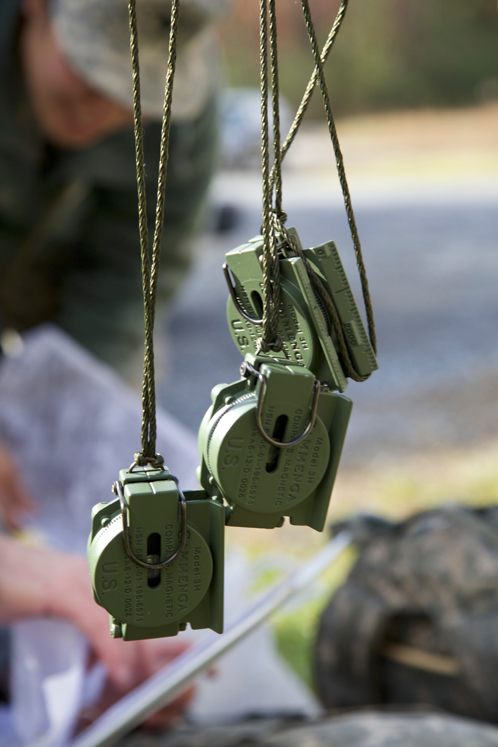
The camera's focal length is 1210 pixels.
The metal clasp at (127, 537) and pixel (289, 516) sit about 8.3 centimeters from each other.
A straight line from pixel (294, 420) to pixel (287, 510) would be 4.6 centimeters long.
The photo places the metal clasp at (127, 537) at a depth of 51.5 centimeters.
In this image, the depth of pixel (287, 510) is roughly 54.9 centimeters.
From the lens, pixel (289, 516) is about 55.8 centimeters away.
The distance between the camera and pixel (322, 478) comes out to 55.2 centimeters.
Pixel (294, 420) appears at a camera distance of 53.0 centimeters.
